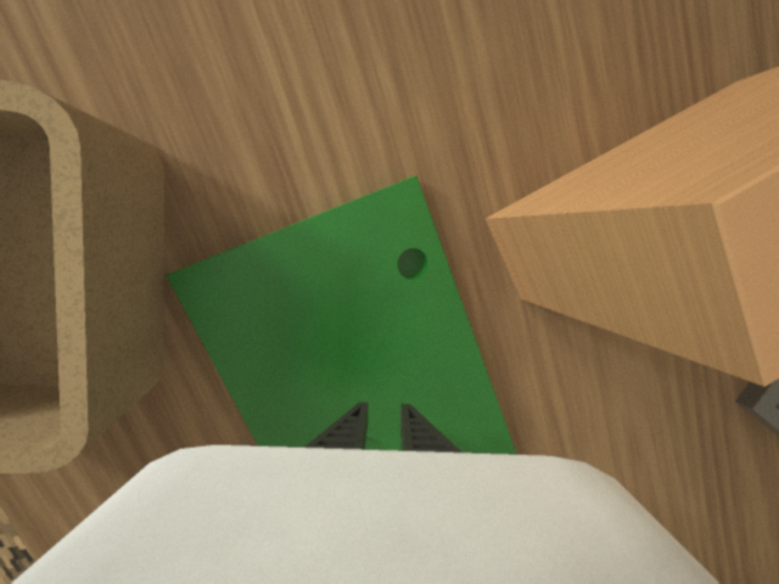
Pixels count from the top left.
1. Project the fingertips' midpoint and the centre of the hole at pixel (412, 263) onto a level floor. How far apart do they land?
0.07 metres.
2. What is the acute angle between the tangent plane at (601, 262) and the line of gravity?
0 degrees.
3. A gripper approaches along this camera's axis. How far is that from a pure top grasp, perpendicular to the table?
13 degrees.
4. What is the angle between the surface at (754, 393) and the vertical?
0 degrees.
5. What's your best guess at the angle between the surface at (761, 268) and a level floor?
0 degrees.
